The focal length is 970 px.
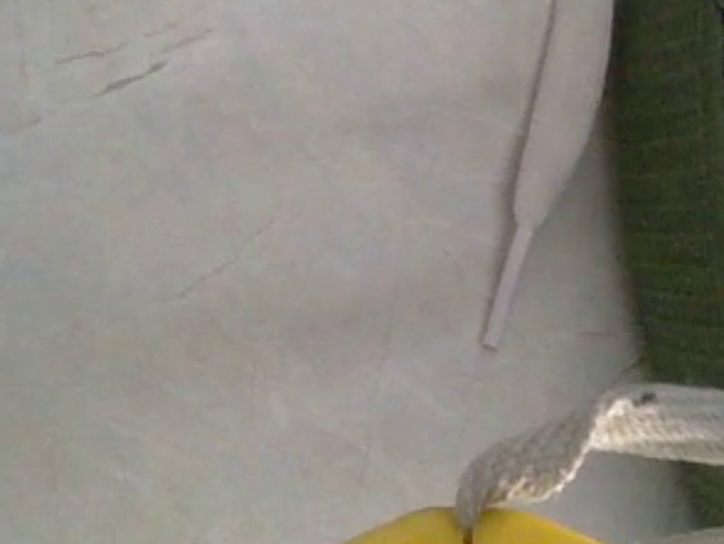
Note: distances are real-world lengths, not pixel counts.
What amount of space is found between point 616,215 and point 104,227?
8.6 centimetres

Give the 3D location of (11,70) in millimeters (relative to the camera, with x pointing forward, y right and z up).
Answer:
(117, -41, 24)

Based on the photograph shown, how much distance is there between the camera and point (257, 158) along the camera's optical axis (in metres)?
0.132

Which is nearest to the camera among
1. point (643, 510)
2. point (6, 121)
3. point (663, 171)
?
point (6, 121)

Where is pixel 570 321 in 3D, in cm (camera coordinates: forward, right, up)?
(16.0, 3.5, -0.8)

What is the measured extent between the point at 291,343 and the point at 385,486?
0.087 ft

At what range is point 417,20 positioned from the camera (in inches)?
5.63

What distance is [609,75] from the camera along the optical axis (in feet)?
0.530

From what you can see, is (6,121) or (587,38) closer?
(6,121)

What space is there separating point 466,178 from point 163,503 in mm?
63

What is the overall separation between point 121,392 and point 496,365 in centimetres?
5.8

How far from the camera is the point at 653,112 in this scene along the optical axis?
146 mm

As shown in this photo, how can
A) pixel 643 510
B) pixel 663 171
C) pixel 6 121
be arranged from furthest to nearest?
1. pixel 643 510
2. pixel 663 171
3. pixel 6 121

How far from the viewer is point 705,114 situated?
0.136 metres

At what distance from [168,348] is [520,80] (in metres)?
0.069

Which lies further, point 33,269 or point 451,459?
point 451,459

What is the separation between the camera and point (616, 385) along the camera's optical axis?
166 millimetres

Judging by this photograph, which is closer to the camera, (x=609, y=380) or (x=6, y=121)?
(x=6, y=121)

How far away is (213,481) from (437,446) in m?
0.035

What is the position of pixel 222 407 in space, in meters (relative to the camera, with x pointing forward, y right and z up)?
(0.132, -0.018, -0.018)

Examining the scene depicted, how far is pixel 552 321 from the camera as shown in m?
0.158

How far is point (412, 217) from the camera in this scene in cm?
14.5

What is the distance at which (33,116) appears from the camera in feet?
0.390
